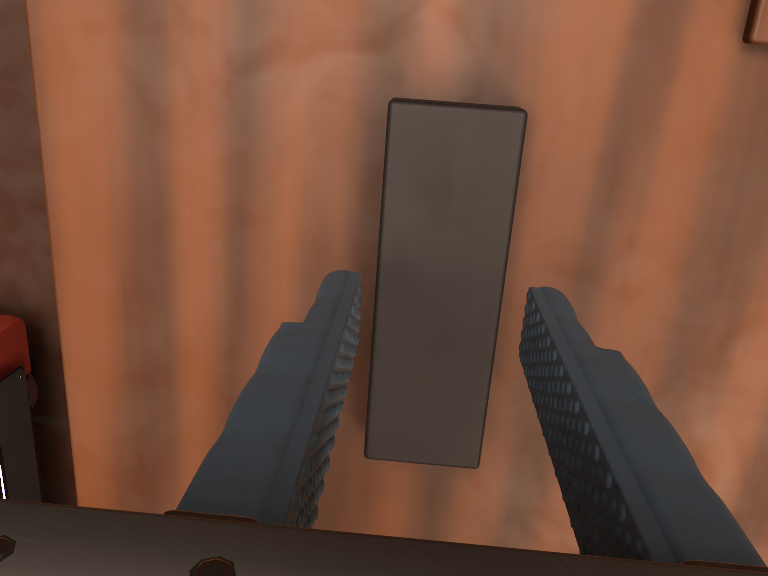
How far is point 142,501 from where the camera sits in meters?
0.318

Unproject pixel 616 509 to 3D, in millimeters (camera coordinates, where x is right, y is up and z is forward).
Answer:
(37, -36, 106)

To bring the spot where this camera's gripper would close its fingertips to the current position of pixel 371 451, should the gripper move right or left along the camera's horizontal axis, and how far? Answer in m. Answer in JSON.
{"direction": "left", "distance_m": 0.023}

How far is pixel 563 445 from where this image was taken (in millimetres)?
145

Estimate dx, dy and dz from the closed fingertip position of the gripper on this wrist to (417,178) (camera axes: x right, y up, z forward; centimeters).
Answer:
(-0.6, 4.9, 3.4)

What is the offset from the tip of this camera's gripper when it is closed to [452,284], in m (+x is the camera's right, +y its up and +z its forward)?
(0.008, 0.010, 0.047)

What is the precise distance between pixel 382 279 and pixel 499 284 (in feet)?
0.148

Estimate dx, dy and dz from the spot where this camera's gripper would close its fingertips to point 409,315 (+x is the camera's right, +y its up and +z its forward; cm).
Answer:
(-0.8, -0.2, 5.2)

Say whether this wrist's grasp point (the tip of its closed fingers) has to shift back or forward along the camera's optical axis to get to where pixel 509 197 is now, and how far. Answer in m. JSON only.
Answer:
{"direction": "forward", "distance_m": 0.034}

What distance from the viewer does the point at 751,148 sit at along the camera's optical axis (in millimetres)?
248

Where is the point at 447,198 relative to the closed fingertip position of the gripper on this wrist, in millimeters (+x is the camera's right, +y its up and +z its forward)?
(5, 42, 36)

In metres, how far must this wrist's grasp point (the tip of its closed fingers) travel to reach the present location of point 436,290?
0.048

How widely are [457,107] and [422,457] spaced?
0.475 ft

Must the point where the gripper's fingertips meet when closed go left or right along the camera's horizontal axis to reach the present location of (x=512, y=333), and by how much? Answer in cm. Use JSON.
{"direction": "right", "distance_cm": 3.7}

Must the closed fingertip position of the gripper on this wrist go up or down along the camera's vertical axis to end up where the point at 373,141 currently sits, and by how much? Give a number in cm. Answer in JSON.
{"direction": "up", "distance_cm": 6.6}

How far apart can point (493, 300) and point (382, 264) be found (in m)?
0.045

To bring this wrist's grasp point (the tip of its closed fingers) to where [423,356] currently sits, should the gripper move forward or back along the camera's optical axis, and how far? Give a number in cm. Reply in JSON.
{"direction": "forward", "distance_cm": 5.7}

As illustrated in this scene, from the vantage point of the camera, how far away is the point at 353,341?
7.44 inches

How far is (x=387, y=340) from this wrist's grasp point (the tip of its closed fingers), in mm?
60

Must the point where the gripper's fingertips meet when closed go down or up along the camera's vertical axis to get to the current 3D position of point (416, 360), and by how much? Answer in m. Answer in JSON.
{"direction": "down", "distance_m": 0.021}
